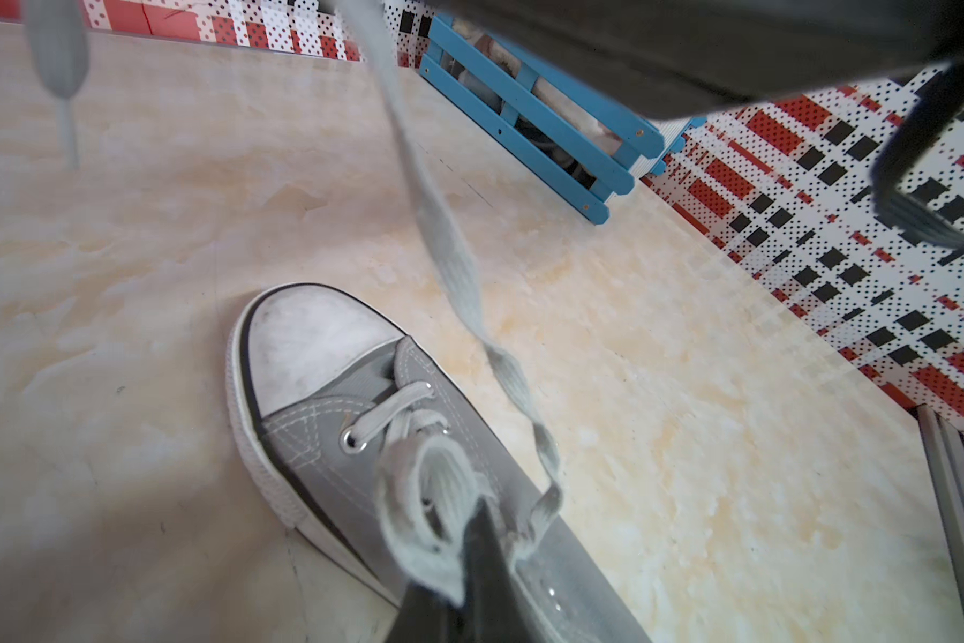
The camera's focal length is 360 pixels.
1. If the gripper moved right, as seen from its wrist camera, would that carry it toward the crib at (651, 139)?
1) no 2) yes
2)
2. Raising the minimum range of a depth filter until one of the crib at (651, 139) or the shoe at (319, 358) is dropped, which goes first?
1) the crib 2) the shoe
2)
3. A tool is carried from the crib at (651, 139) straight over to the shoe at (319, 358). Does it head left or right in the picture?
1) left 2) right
1)
